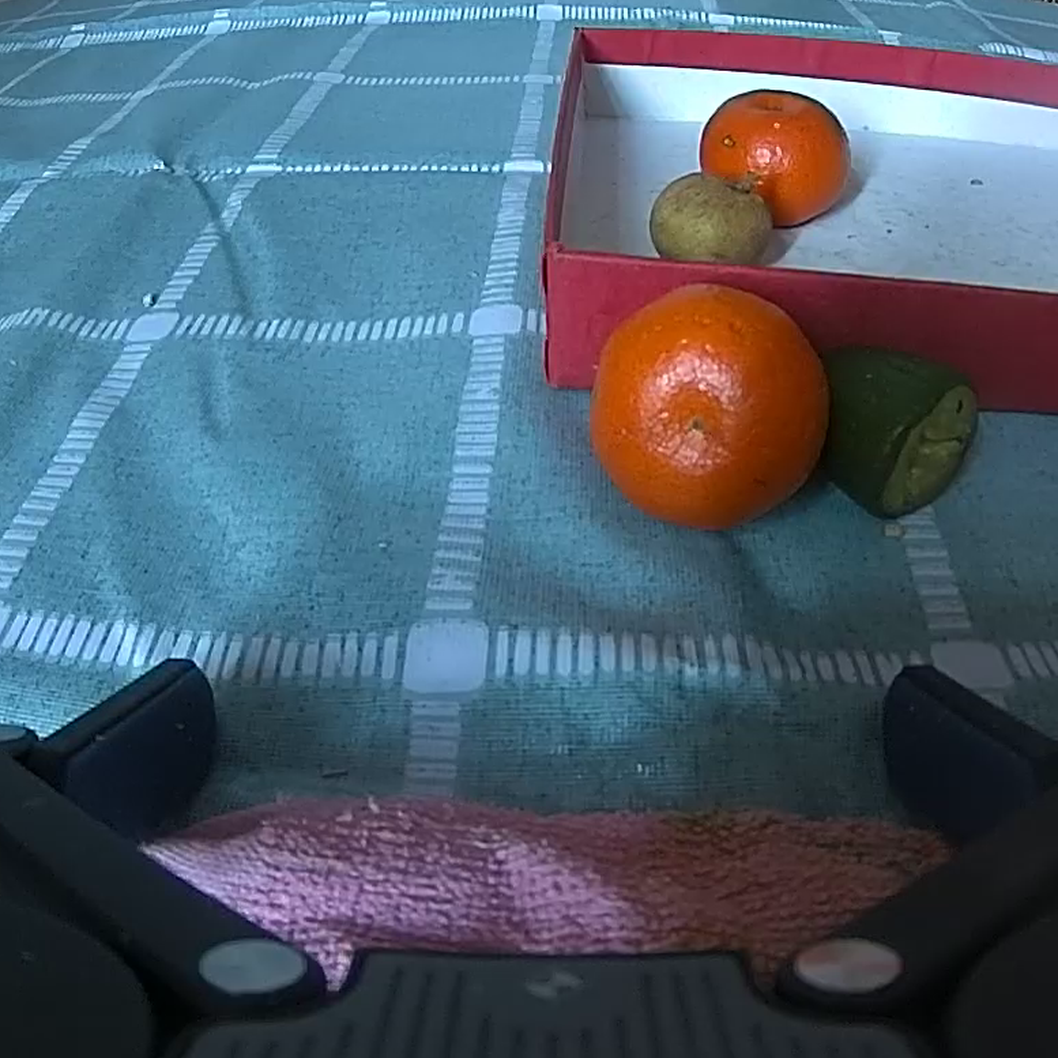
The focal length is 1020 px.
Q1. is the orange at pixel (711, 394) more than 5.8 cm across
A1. Nope.

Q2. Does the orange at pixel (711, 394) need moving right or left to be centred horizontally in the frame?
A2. left

